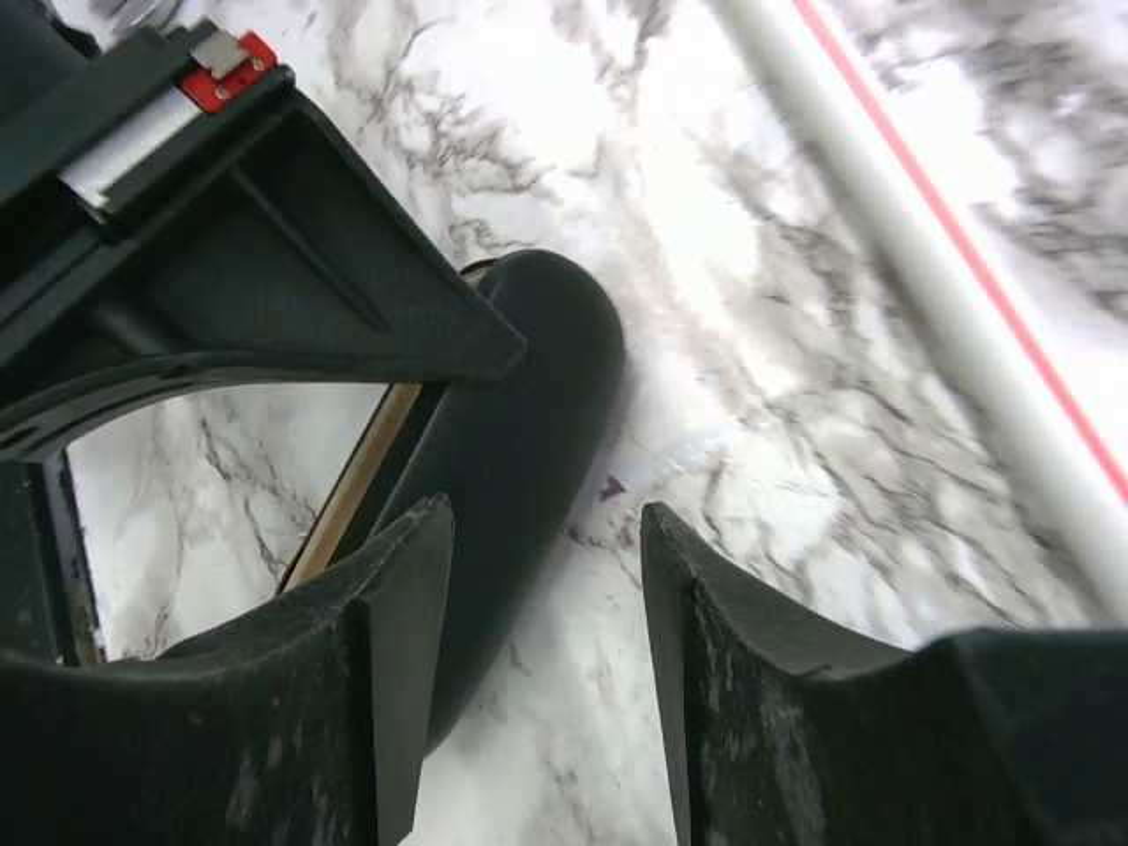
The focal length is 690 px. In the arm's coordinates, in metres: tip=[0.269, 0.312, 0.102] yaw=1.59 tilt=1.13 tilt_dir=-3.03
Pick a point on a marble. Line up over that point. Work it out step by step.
Marble: pixel (605, 133)
Going straight down, the gripper lands at: (604, 549)
Offset right in the picture ≈ 0.005 m
Offset up in the picture ≈ 0.156 m
Picture right, in the arm's axes = (cos(yaw), sin(yaw)) = (cos(1.59), sin(1.59)) = (-0.019, 1.000)
Picture up, in the arm's axes = (-sin(yaw), cos(yaw)) = (-1.000, -0.019)
Move = offset right * picture right + offset up * picture up = 0.005 * (-0.019, 1.000) + 0.156 * (-1.000, -0.019) = (-0.156, 0.002) m
New position = tip + move = (0.269, 0.312) + (-0.156, 0.002) = (0.113, 0.314) m
Distance to move = sqrt((-0.156)^2 + 0.002^2) = 0.156 m
Already lined up (within 0.02 m)? 0.156 >= 0.02, so no
